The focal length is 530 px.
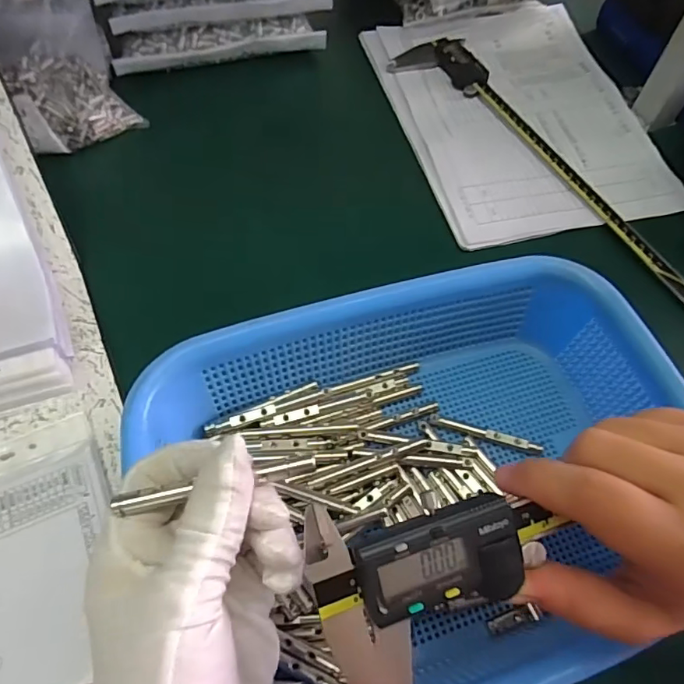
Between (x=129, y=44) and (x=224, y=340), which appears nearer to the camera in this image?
(x=224, y=340)

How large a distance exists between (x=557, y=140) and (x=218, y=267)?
0.35 meters

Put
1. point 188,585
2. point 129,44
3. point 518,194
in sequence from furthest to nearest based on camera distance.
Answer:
1. point 129,44
2. point 518,194
3. point 188,585

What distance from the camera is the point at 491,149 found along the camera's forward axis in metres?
0.47

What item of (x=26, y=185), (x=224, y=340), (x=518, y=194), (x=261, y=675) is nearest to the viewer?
(x=261, y=675)

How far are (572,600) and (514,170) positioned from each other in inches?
14.59

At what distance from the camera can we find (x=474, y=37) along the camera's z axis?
55.0 cm

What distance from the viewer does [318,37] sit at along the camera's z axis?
52.2 centimetres

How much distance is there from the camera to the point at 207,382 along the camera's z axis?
30.8 cm

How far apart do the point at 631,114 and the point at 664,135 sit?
0.04 metres

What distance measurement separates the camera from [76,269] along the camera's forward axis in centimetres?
40.0

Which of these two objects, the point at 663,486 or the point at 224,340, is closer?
the point at 663,486

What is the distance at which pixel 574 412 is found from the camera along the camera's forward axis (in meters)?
0.34

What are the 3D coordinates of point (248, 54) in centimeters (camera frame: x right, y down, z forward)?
(-8.6, -27.0, 52.1)

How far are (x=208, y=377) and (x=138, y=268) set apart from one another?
26.5cm

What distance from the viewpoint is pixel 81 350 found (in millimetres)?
365

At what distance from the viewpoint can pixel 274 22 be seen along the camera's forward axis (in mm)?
512

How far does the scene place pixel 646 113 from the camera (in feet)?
1.57

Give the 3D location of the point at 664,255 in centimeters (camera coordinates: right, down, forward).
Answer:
(26.7, -7.1, 42.5)

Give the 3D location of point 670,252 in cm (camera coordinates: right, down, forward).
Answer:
(27.1, -7.4, 42.3)

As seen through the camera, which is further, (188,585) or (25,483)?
(25,483)

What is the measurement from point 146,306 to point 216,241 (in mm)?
99

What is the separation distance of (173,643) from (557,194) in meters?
0.43
